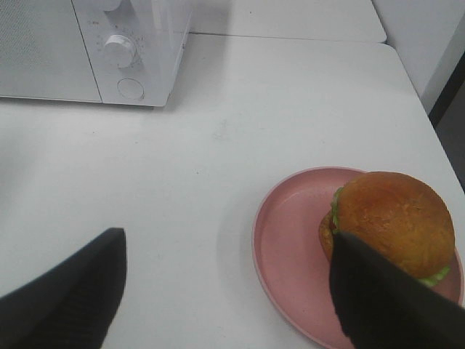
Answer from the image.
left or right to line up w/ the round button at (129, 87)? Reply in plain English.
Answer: Compared with the jaws, the round button at (129, 87) is off to the left.
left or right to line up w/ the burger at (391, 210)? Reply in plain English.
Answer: Compared with the jaws, the burger at (391, 210) is off to the right.
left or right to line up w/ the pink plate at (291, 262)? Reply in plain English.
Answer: Compared with the jaws, the pink plate at (291, 262) is off to the right.
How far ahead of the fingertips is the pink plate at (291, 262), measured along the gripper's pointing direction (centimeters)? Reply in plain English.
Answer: The pink plate at (291, 262) lies ahead of the gripper tips, along the gripper axis, by 20 centimeters.
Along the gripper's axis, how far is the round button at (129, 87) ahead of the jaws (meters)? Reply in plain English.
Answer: Measured along the approach axis, the fingertips are short of the round button at (129, 87) by 0.41 meters.
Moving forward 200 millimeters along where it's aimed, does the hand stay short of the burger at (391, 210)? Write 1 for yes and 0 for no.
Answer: 0
